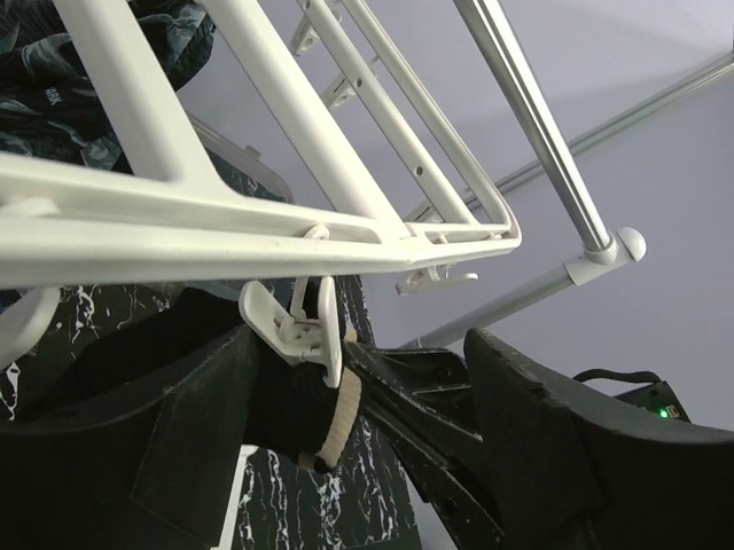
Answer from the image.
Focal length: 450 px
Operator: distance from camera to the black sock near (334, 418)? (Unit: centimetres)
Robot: 15.2 cm.
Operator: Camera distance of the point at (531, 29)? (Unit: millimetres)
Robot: 783 mm.
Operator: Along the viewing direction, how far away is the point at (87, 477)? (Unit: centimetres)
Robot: 6.7 cm.
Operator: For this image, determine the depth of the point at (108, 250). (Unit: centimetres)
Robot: 7.9 cm.
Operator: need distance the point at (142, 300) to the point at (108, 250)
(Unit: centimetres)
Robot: 56.1 cm.
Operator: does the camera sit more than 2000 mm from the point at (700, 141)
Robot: No.
